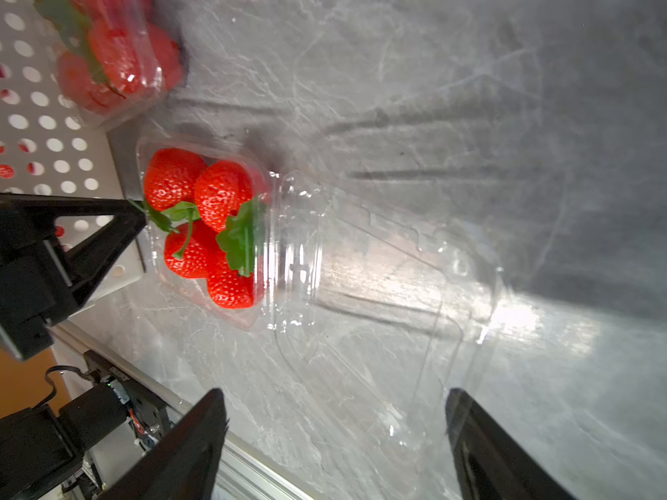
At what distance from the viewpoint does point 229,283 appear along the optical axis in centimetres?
16.7

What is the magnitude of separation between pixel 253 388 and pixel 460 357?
18.0 cm

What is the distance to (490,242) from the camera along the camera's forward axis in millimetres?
119

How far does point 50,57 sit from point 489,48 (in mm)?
294

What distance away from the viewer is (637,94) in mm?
86

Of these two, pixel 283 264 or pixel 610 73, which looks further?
pixel 283 264

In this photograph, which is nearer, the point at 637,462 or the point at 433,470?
the point at 637,462

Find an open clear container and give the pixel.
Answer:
[255, 315]

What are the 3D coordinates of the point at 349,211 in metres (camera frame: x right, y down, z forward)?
(0.008, -0.019, 0.148)

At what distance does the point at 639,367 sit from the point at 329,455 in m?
0.197

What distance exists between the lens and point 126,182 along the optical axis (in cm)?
25.2

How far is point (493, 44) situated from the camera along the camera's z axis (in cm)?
9.9

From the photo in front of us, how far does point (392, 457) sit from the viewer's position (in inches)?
7.40

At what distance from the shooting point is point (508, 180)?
109 millimetres

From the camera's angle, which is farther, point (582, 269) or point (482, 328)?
point (482, 328)

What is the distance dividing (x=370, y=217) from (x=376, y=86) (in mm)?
56

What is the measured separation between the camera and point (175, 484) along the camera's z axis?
71 mm

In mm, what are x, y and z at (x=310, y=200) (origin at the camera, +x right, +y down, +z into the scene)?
(-13, -26, 158)
